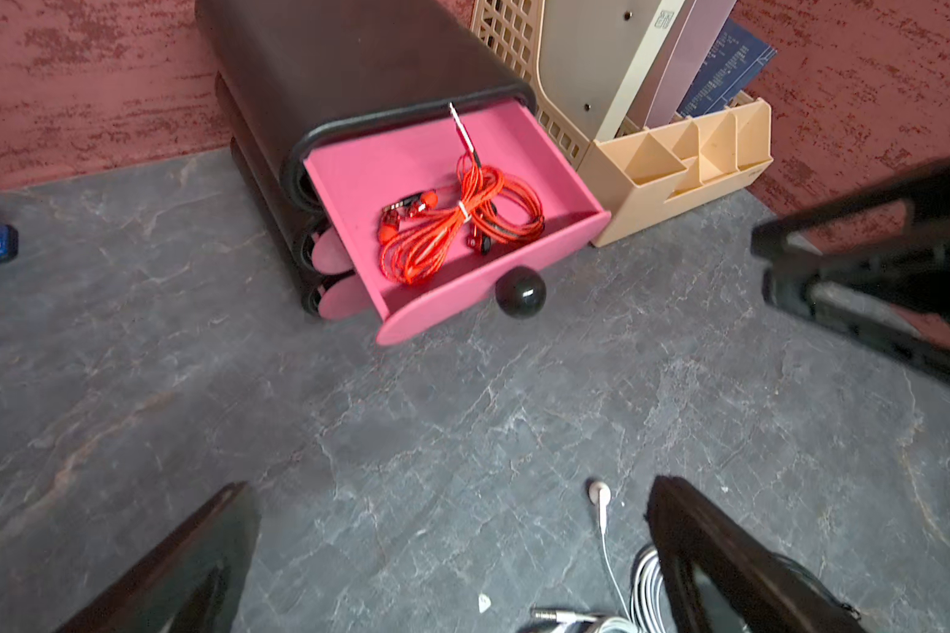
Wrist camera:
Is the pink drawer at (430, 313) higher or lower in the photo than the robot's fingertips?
higher

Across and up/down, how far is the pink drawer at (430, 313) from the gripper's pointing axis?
left: 1.3 centimetres / down: 3.8 centimetres

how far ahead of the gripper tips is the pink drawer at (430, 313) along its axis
13.1 centimetres

